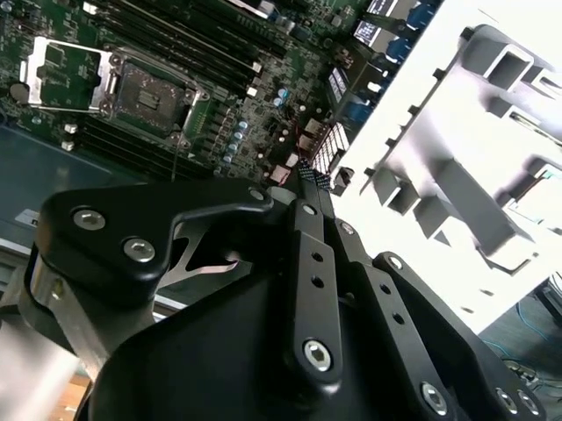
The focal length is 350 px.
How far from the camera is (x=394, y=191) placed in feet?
1.162

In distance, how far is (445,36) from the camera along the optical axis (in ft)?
0.544

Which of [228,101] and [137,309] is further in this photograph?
[228,101]

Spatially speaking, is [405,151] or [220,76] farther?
[405,151]

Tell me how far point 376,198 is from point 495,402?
343mm

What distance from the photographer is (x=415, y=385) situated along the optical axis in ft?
0.214

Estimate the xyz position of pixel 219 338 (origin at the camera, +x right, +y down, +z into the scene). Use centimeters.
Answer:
(-1.1, 2.4, 6.5)

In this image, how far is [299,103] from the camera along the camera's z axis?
333 mm

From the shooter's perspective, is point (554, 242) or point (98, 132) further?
point (554, 242)

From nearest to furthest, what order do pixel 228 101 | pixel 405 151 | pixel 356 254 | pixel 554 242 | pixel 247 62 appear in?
pixel 356 254 → pixel 247 62 → pixel 228 101 → pixel 405 151 → pixel 554 242

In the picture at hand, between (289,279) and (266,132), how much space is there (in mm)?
284

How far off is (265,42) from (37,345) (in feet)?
1.353

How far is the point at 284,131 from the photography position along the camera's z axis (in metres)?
0.337

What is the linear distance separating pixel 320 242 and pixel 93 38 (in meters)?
0.319

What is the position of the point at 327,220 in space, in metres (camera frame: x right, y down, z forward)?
(0.018, 0.004, 0.128)

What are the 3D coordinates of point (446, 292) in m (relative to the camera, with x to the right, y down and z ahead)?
(0.234, 0.117, 0.485)

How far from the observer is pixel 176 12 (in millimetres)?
296

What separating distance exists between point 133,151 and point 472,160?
362mm

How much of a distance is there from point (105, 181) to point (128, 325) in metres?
0.329

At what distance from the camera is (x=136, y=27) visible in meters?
0.301

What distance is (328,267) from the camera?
92 mm

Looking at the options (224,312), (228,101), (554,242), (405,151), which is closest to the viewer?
(224,312)

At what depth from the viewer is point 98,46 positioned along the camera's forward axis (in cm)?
31.3
